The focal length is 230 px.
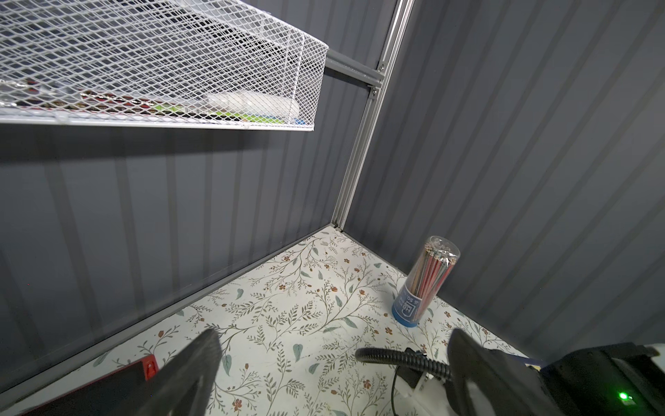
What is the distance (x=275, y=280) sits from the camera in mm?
546

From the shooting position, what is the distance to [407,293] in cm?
51.8

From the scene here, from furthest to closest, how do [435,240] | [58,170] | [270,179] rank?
1. [270,179]
2. [435,240]
3. [58,170]

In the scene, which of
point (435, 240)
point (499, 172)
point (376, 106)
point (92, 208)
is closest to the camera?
point (92, 208)

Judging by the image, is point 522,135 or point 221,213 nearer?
point 221,213

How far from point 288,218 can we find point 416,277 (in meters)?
0.349

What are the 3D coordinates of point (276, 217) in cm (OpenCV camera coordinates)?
(-14.1, 2.5, 59.5)

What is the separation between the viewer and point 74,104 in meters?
0.160

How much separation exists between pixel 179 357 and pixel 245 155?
400 millimetres

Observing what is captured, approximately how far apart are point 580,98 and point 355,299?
606 mm

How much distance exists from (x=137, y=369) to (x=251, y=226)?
28.4 centimetres

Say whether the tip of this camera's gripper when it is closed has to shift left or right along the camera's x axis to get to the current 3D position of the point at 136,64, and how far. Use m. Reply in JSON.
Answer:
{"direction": "left", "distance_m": 0.190}

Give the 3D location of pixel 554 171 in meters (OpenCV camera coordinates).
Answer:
(0.482, -0.072, 0.504)

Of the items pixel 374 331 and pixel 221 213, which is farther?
pixel 374 331

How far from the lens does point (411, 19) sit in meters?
0.599

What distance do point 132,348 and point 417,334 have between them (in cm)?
53.2

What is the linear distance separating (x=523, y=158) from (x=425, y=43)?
35.4cm

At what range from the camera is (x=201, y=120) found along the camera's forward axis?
219 millimetres

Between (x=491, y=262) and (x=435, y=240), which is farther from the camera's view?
(x=491, y=262)

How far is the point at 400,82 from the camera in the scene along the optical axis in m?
0.647

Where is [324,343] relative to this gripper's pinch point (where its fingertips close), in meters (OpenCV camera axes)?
(-0.016, 0.195, 0.353)

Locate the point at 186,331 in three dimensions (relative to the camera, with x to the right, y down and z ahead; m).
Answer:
(-0.250, 0.200, 0.399)

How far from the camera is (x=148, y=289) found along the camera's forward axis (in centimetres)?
40.2

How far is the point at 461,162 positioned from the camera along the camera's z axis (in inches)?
23.77

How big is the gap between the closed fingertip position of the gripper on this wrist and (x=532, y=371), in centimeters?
26.1

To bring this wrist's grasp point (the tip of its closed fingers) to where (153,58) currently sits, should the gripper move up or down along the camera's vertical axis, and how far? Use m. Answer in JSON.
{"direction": "up", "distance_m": 0.191}

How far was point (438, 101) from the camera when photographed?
602mm
